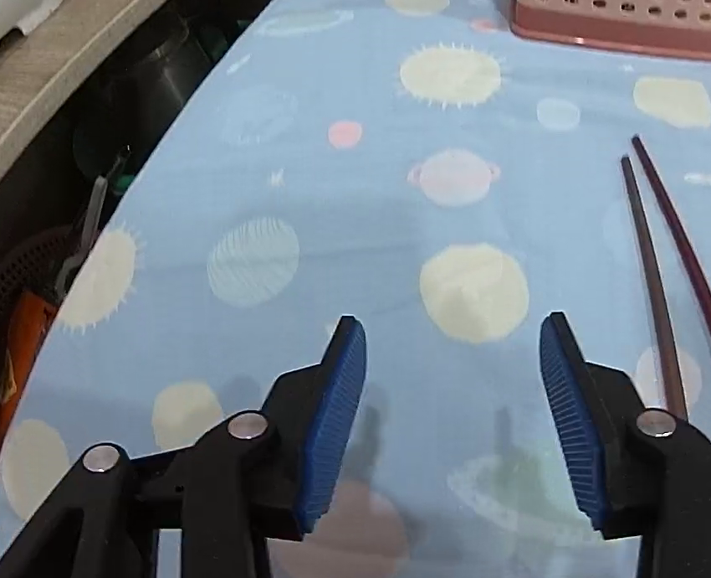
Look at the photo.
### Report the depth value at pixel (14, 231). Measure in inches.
22.9

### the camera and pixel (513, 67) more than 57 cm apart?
No

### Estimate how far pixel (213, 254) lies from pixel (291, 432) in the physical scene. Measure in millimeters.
177

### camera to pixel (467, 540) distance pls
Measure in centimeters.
16.7

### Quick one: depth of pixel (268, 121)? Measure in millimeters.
288

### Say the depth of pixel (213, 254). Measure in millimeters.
247

